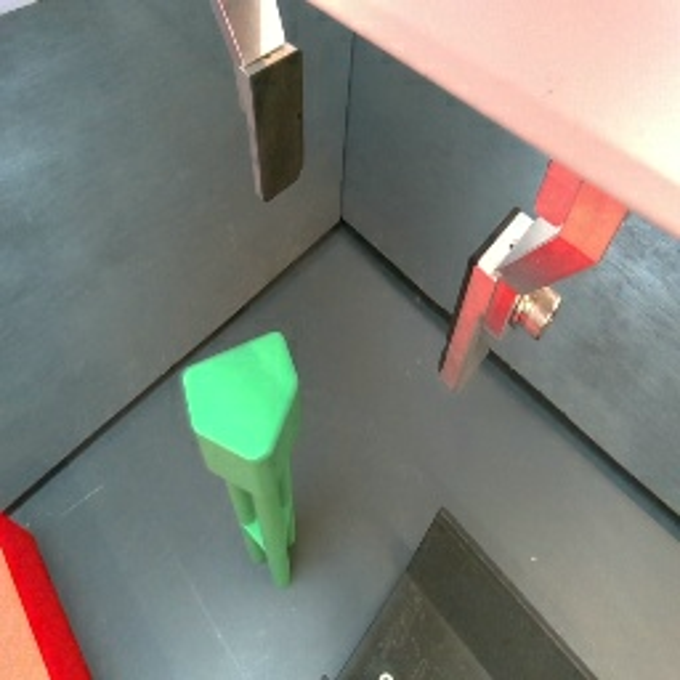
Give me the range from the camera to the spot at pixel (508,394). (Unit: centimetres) 32.6 centimetres
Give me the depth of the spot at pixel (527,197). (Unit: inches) 12.4 inches
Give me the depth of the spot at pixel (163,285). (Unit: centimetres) 32.4 centimetres
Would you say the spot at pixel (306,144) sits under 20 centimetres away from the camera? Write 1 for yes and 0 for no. 0
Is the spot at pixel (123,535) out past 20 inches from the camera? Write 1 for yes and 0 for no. 0
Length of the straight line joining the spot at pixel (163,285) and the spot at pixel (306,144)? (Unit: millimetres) 160 millimetres
